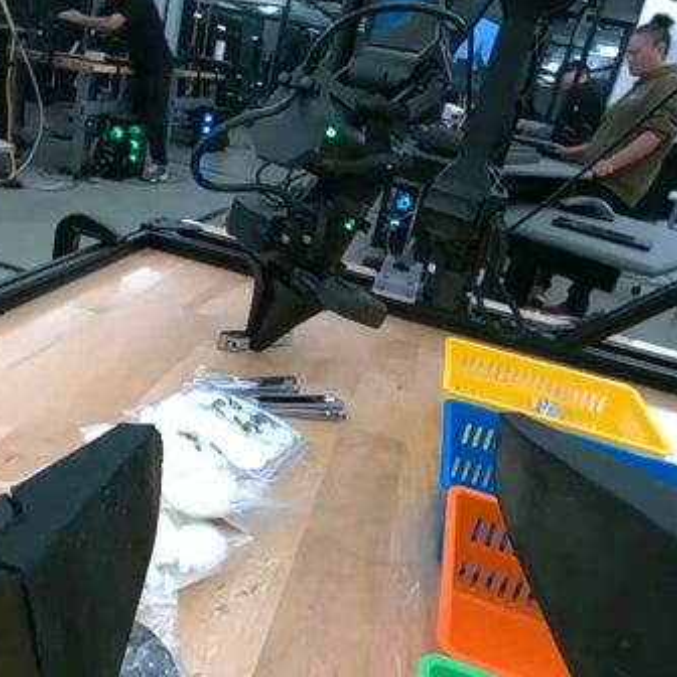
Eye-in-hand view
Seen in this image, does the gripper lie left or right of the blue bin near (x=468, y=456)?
left
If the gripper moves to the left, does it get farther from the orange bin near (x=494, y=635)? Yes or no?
yes
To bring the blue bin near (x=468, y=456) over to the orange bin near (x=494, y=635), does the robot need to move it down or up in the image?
down
